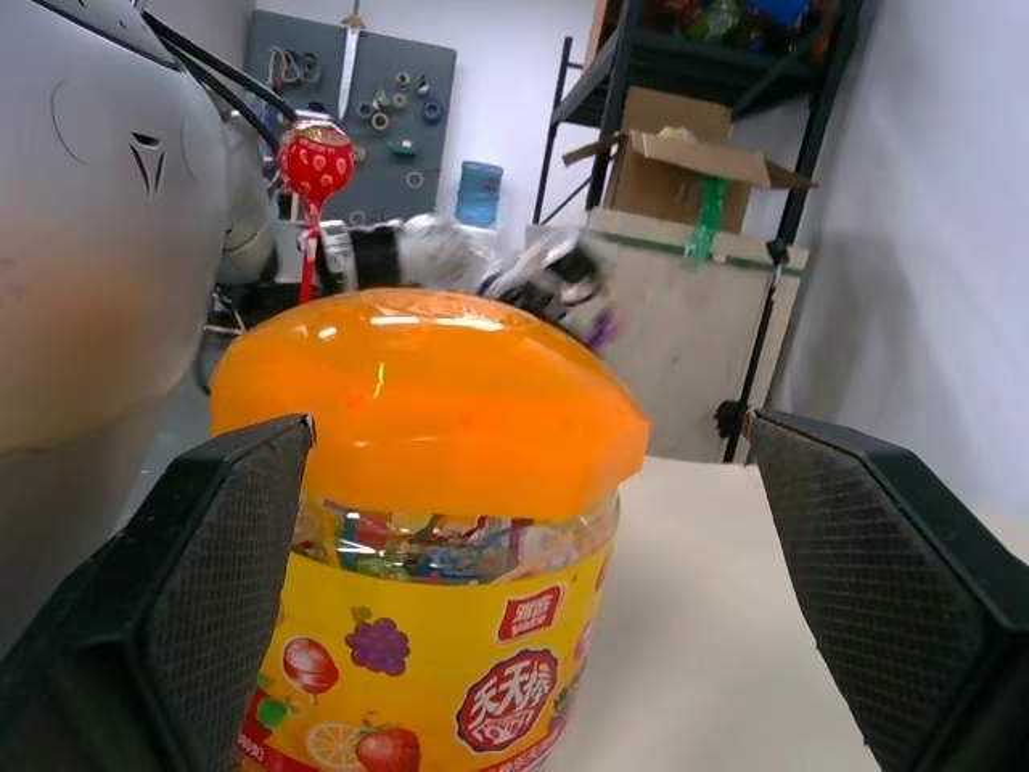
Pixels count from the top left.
From the camera's view, a person staring at the red lollipop at x=309, y=666 hears 'look at the jar at x=476, y=446'. Which way do they turn, right or left?
right
After rotating the image a quarter turn to the left, would the jar at x=476, y=446 sit below or above the red lollipop at x=309, y=666?
above
If this image were a map with north pointing up, which of the red lollipop at x=309, y=666 or the jar at x=476, y=446 would lie further north?
the jar
